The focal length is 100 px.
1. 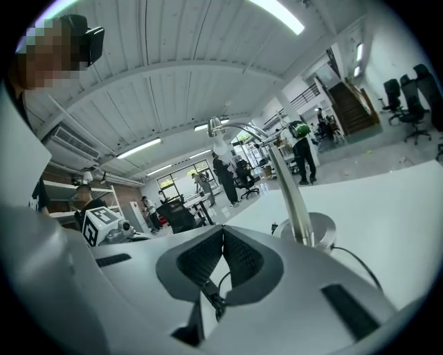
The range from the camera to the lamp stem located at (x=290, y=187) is 0.2m.
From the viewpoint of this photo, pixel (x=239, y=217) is 0.5m away.
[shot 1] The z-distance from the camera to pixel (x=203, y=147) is 4.4m.
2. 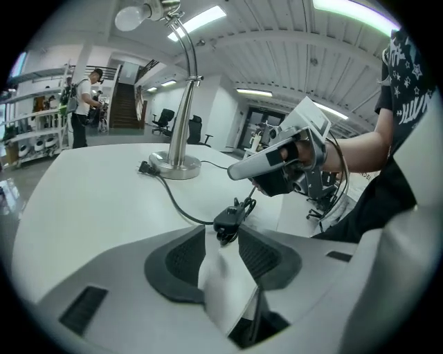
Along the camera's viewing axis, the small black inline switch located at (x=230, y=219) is 0.1m out.
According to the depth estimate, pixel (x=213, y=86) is 2.7m from the camera.
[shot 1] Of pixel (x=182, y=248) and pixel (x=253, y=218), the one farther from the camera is pixel (x=253, y=218).
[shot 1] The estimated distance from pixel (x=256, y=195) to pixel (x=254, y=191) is 0.3m.
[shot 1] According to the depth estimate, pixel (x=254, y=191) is 3.1m from the camera.
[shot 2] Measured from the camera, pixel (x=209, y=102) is 2.9m away.
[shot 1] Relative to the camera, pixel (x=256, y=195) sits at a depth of 2.8m.
